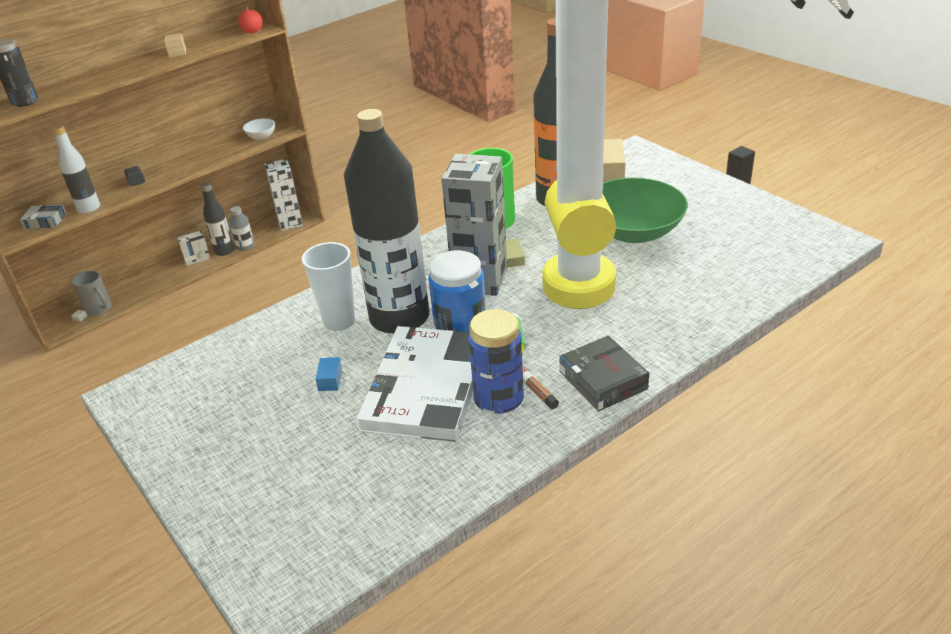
**Could you figure out which of the bottle at column 386, row 228 and the bowl at column 643, row 208 is farther away?
[a] the bowl
[b] the bottle**
[a]

**Order the surface at column 393, row 490 and the block at column 514, row 253 by distance to the camera: which is closest?
[a] the block at column 514, row 253
[b] the surface at column 393, row 490**
[b]

**Depth reading at the surface at column 316, row 183?
[a] 1.43 meters
[b] 2.70 meters**
[b]

**Find the depth of the surface at column 385, row 562.
[a] 0.56 meters
[b] 1.54 meters
[c] 0.93 meters**
[c]

**Find out if the surface at column 461, row 333 is farther than 3 meters from the camera
[a] No
[b] Yes**
[a]

**Range to the surface at column 403, row 263?
[a] 0.40 meters
[b] 2.00 meters
[c] 1.16 meters
[d] 0.68 meters**
[c]

